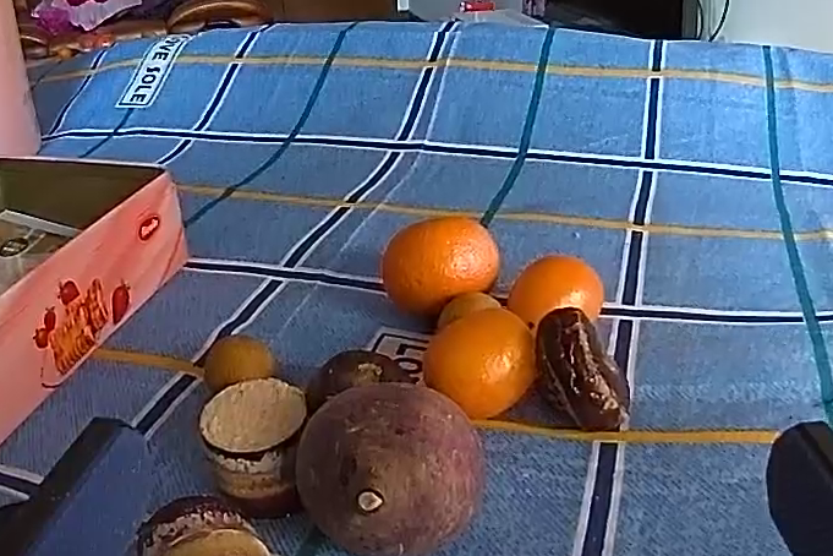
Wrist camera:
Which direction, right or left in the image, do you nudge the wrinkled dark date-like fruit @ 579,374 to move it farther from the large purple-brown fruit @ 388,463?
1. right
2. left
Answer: 1
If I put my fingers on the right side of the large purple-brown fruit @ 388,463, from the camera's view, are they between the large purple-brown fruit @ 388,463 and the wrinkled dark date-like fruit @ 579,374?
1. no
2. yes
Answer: 2
